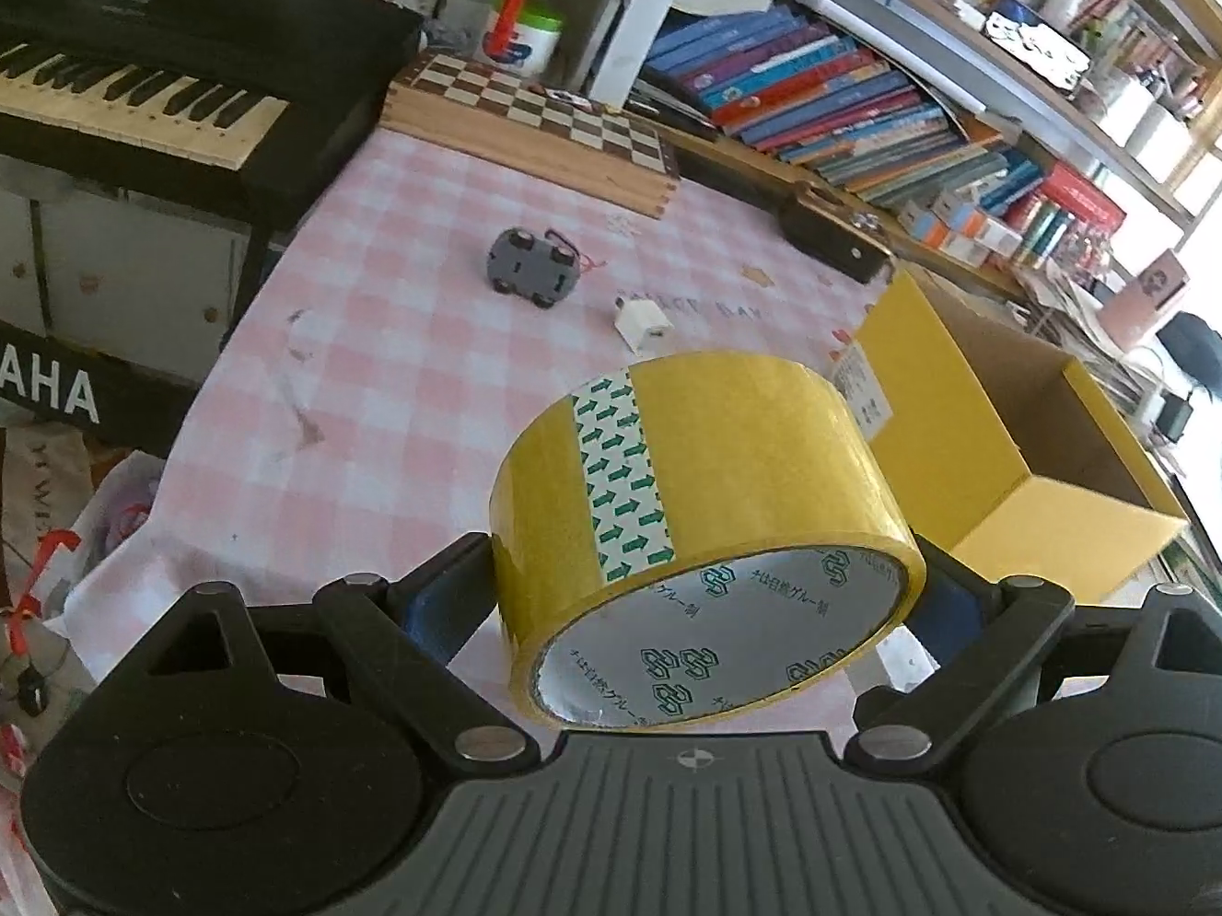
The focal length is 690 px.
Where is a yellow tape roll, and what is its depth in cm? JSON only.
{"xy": [704, 539], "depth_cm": 9.5}
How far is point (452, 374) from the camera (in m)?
0.369
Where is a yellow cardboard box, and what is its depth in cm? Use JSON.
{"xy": [1000, 447], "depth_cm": 36.4}
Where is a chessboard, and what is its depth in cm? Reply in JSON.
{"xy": [555, 135], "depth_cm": 57.4}
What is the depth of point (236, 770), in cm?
4.7
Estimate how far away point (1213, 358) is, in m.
1.258
